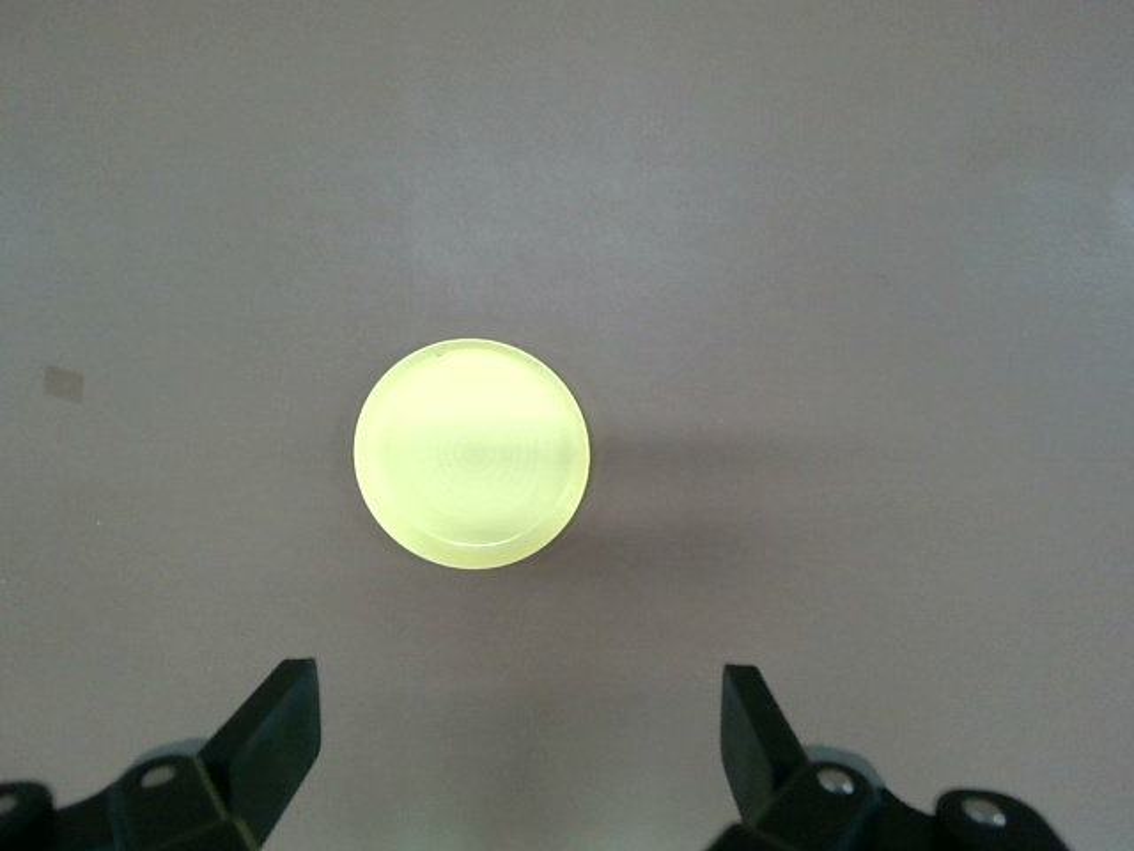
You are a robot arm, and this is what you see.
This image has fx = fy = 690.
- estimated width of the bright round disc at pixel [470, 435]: 186 mm
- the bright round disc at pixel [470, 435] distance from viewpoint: 553 mm
